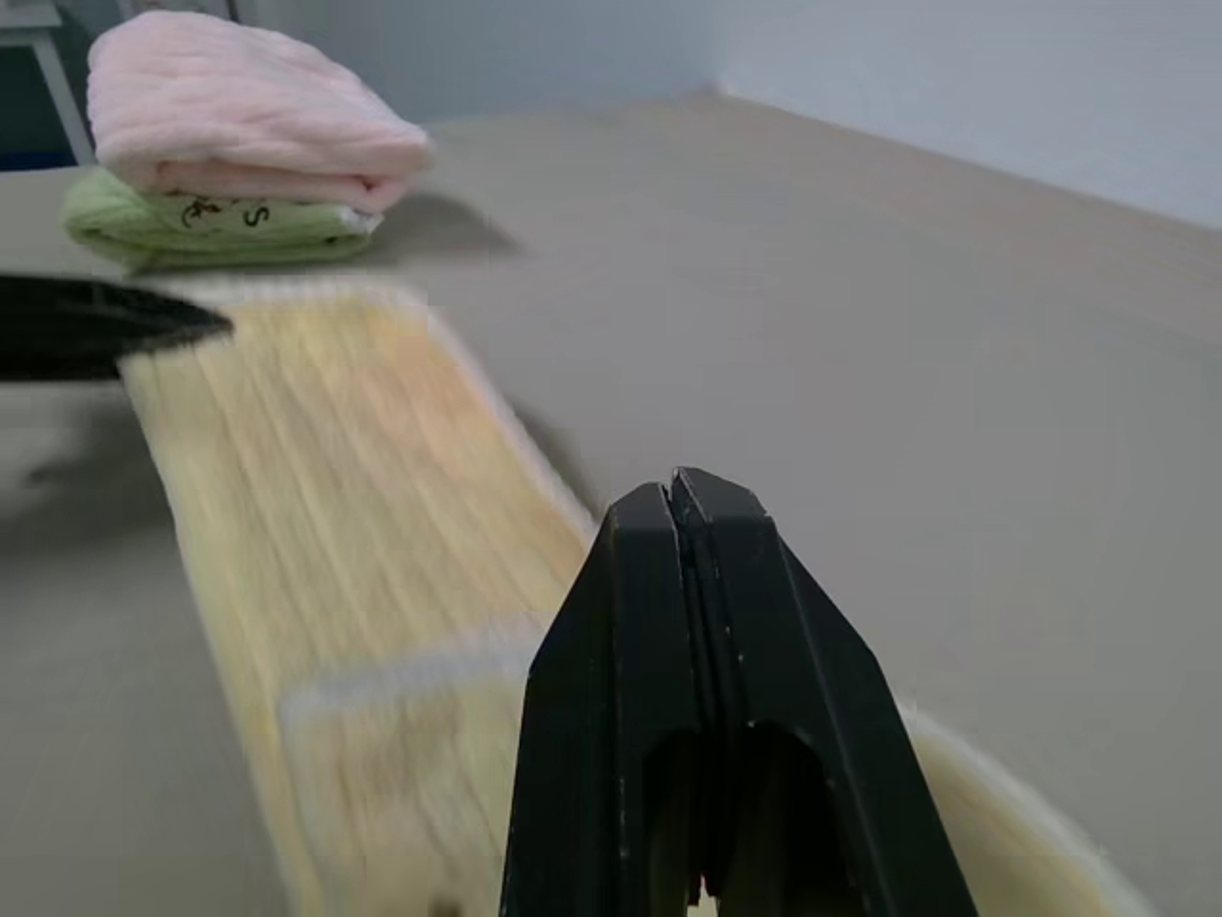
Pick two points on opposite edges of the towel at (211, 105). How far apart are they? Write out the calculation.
Actual size ≈ 17.3 cm
Endpoints: (88, 94), (417, 126)
Apparent size = √((417 - 88)² + (126 - 94)²) = 331 px
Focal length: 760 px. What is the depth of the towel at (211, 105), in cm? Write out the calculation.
Distance from the camera = focal length · actual size / apparent size = 760 · 17.3 / 331 = 39.7 cm
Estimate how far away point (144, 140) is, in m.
0.372
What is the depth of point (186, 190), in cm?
39.5
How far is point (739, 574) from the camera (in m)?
0.069
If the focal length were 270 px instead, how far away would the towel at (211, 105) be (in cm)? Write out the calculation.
Distance from the camera = focal length · actual size / apparent size = 270 · 17.3 / 331 = 14.1 cm
